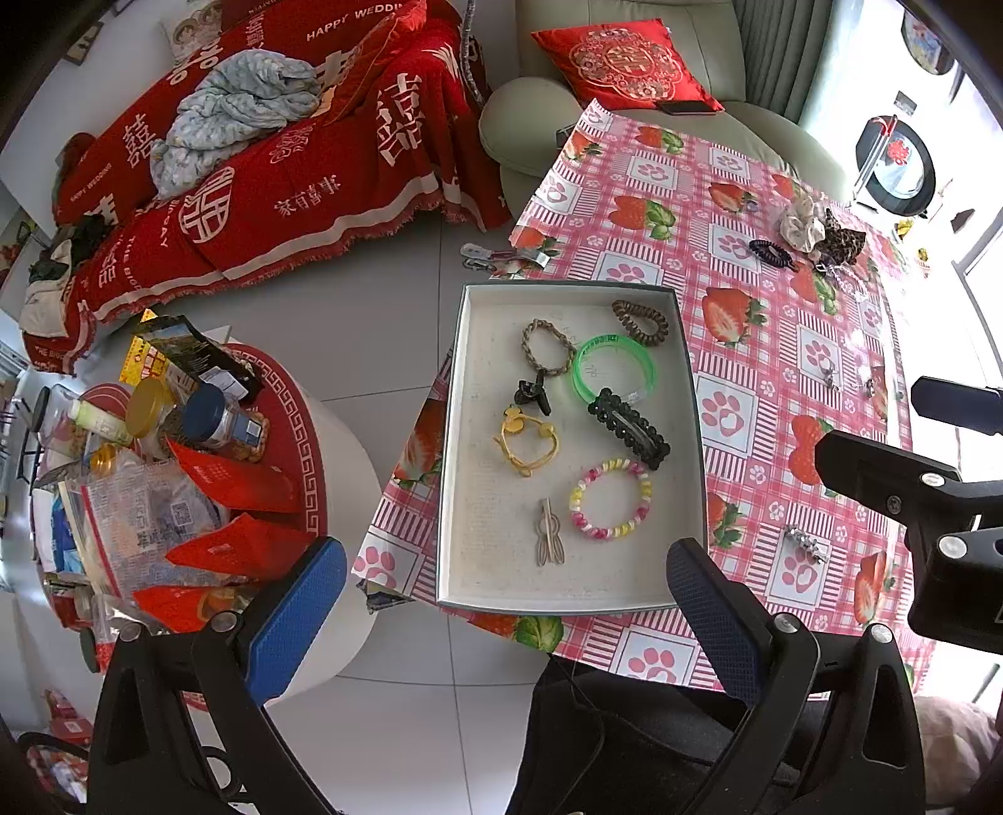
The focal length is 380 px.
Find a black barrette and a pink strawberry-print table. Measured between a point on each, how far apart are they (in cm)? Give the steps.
Black barrette: pixel (629, 427), depth ≈ 31.3 cm
Pink strawberry-print table: pixel (739, 182), depth ≈ 44.2 cm
Gap in the image plane ≈ 48.2 cm
Depth gap = 44.2 − 31.3 = 12.9 cm
Total distance = √(gap in the image plane² + depth gap²) = √(48.2² + 12.9²) = 49.9 cm
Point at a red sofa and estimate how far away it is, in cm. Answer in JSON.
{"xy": [281, 156], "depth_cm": 82.0}
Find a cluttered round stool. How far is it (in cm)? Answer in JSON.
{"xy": [343, 470], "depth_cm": 63.6}
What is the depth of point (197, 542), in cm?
34.6
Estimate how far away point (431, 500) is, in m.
0.322
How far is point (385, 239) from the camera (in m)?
1.220
